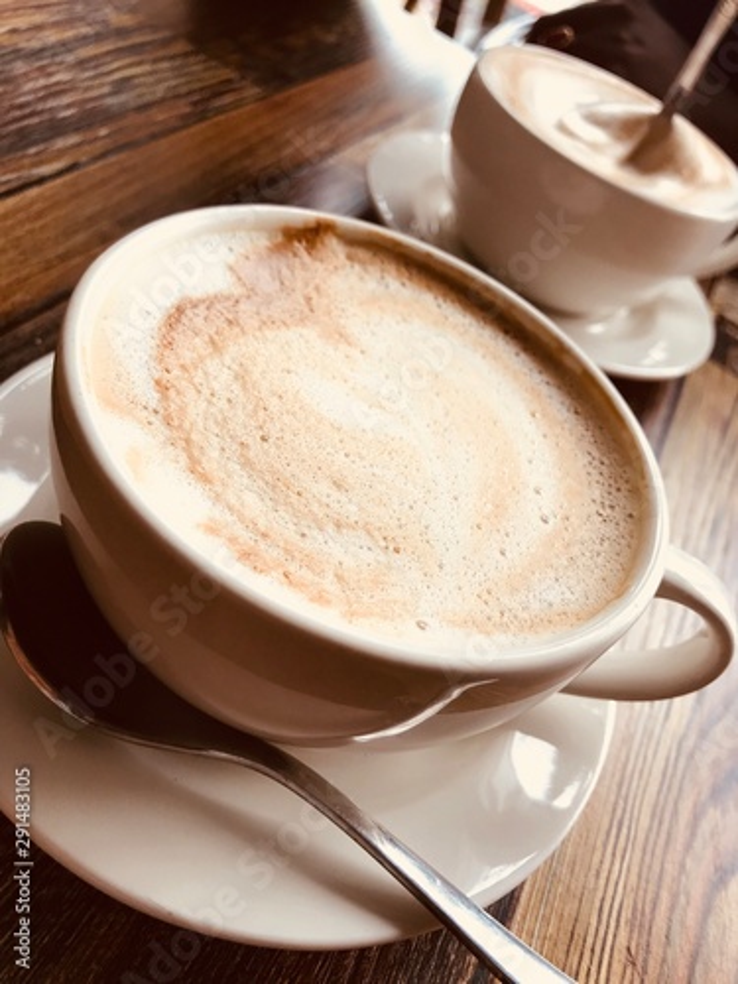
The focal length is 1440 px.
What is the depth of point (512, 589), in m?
0.29
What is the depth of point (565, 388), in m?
0.35
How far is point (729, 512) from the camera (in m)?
0.43
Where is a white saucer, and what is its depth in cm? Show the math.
Pixel: (611, 339)
Endpoints: (370, 162), (701, 363)
Span in pixels = √((701 − 370)² + (363 − 162)²) = 387 px
Actual span ≈ 12.8 cm
Depth = focal length × actual span ÷ span in pixels = 1440 × 12.8 ÷ 387 = 47.6 cm
